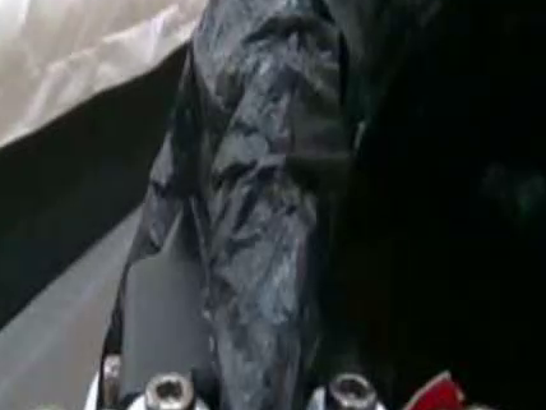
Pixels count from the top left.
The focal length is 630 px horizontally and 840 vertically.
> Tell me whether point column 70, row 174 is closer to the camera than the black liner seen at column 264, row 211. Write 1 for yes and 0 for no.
0
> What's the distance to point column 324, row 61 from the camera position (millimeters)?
I'd estimate 123 millimeters.
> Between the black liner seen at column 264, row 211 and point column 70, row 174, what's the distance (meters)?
Straight line: 0.53 meters.
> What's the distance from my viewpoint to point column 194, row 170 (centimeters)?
13 centimeters or so.
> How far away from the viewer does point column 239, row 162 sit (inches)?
I'd estimate 5 inches.
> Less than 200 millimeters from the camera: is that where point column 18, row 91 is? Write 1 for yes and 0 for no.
0
